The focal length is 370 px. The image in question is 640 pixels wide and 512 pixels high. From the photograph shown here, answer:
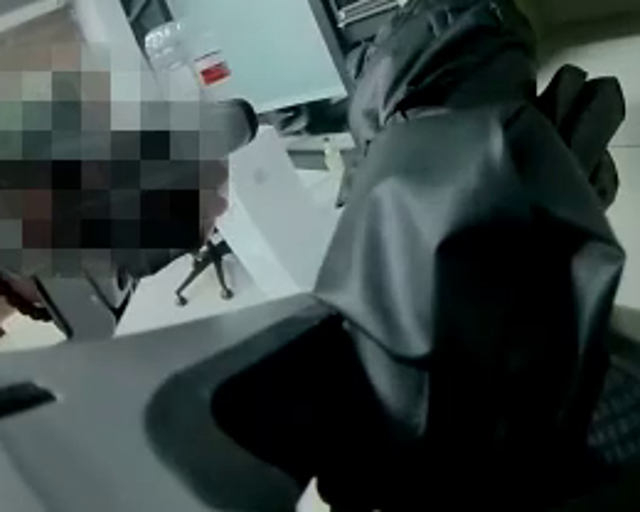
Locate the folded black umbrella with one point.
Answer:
(468, 195)

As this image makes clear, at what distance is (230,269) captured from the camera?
2520 mm

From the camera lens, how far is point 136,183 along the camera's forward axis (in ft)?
0.629

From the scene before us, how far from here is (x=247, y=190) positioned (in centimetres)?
136.1

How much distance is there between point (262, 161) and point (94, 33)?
3241 mm

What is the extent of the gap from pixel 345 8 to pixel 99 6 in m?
3.164

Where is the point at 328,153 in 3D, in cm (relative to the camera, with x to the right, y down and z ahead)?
(3.0, -48.7, 180.5)

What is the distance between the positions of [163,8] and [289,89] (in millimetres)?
1533

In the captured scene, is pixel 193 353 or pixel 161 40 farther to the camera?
pixel 161 40

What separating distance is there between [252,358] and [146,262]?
0.567 feet

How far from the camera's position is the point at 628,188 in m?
0.257

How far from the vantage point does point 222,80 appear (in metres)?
1.285

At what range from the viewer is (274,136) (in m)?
1.391

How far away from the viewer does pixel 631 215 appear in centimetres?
27.5

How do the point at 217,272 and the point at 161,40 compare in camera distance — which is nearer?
the point at 161,40

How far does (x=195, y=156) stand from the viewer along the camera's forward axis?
192mm

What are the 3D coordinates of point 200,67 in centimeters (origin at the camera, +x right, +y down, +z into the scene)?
(-45.1, -61.6, 121.5)

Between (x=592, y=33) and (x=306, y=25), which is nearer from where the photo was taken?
(x=592, y=33)
